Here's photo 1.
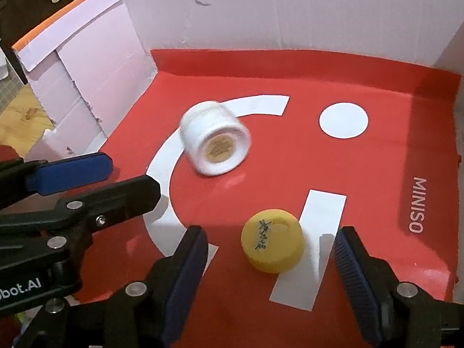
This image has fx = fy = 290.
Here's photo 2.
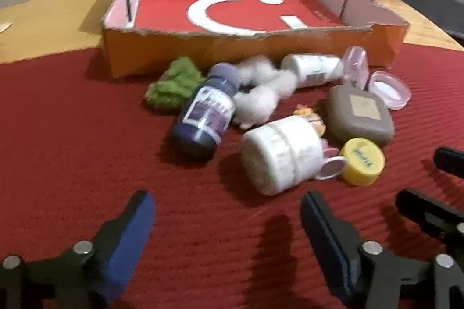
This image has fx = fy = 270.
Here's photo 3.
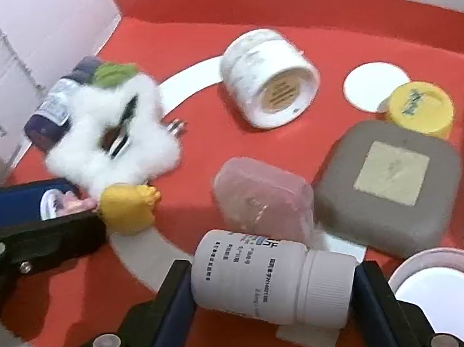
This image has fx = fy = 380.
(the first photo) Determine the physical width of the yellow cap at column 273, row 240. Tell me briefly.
Around 1.1 inches, I'd say.
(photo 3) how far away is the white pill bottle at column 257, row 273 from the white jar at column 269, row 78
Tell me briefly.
About 3.0 inches.
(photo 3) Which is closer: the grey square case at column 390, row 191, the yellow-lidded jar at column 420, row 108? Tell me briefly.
The grey square case, I think.
